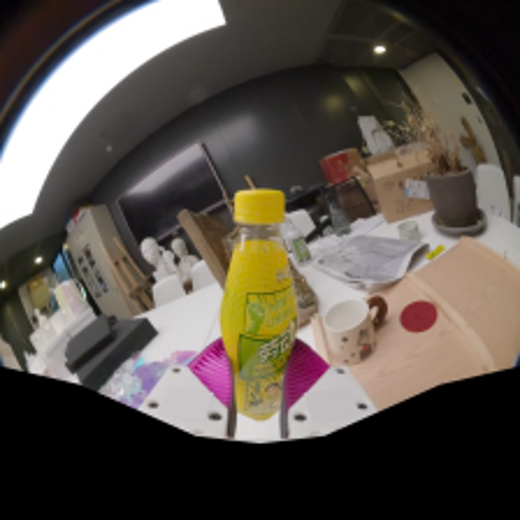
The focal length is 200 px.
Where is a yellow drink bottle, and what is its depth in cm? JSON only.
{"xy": [258, 312], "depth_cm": 10.1}
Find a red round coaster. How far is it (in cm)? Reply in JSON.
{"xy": [419, 316], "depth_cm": 30.2}
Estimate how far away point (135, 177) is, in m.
2.306
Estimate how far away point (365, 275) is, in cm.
53.2
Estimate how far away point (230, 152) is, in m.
2.237
